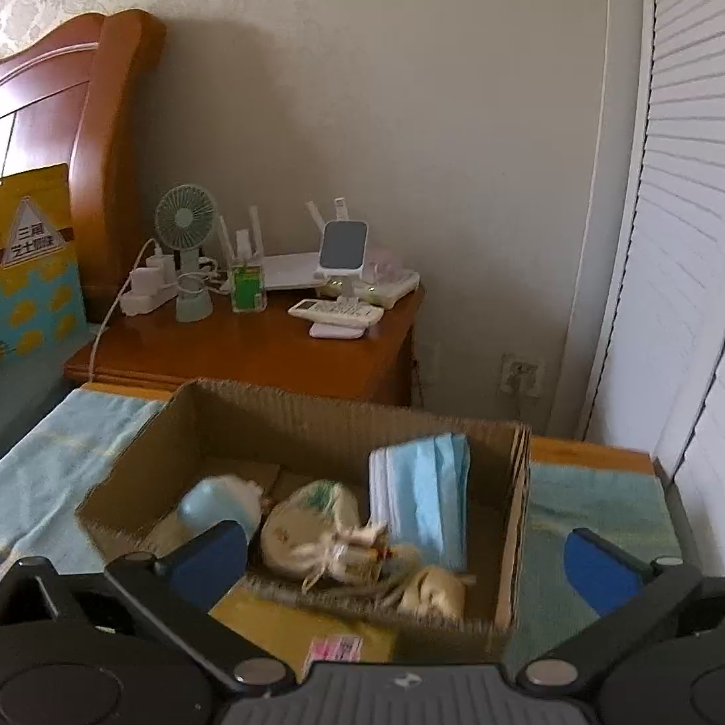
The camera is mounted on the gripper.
Q1. In a mirrored, selfie-style preview of this shot, which way from the blue face mask located at <418, 481> is the cluttered wooden nightstand located at <271, 346>: left or right?
A1. right

Q2. Would sliding the cluttered wooden nightstand located at <271, 346> a little leftward in the image bring it nearer to the blue face mask located at <418, 481>?
A2. no

Q3. At a constant speed, which of the blue face mask located at <418, 481> or the cluttered wooden nightstand located at <271, 346> would the camera reach sooner if heading straight for it?
A3. the blue face mask

Q4. If they were exactly equal in size, which would fill more of the frame: the blue face mask located at <418, 481> or the cluttered wooden nightstand located at <271, 346>?
A4. the blue face mask

Q5. With pixel rows counted downward from the top edge, which has the smaller row number, the cluttered wooden nightstand located at <271, 346> or the blue face mask located at <418, 481>?
A5. the cluttered wooden nightstand

